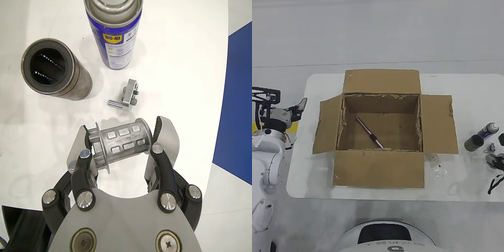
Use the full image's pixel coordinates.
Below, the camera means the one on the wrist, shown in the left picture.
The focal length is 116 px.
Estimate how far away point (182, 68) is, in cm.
17.8
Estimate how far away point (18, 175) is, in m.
0.18
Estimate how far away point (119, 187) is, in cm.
19.2
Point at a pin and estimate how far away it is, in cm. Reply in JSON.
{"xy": [115, 104], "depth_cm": 16.3}
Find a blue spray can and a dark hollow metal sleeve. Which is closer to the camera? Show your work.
Blue spray can: pixel (115, 33), depth ~ 8.8 cm
Dark hollow metal sleeve: pixel (56, 71), depth ~ 13.6 cm
Compare the depths: 8.8 < 13.6
Closer to the camera: blue spray can
